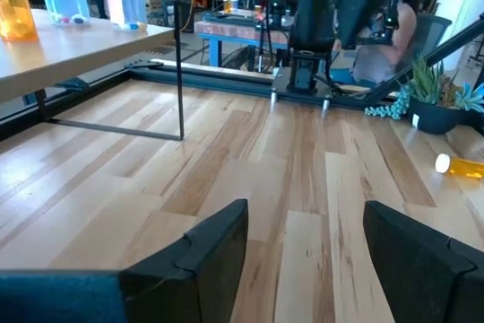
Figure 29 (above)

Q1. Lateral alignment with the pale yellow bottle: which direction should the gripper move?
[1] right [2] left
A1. [1]

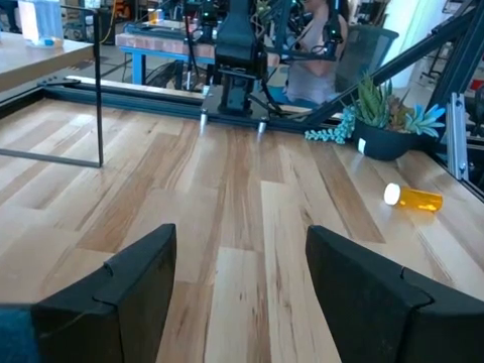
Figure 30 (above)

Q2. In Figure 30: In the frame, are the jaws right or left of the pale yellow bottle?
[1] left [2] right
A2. [1]

